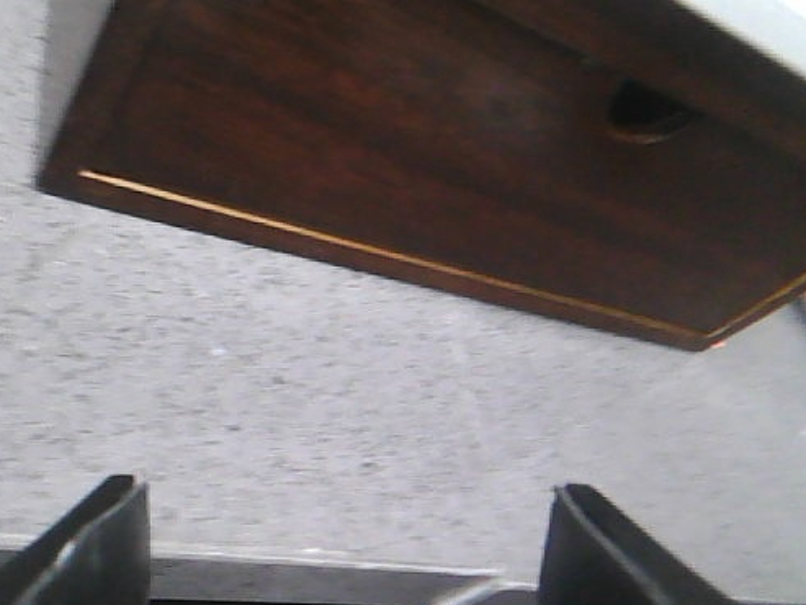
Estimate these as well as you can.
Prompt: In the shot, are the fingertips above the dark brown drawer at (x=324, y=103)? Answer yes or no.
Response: No

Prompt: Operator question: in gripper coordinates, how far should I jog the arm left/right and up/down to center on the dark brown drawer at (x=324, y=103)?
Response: 7mm to the left, 44mm up

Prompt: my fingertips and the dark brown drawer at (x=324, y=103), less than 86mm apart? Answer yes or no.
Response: No

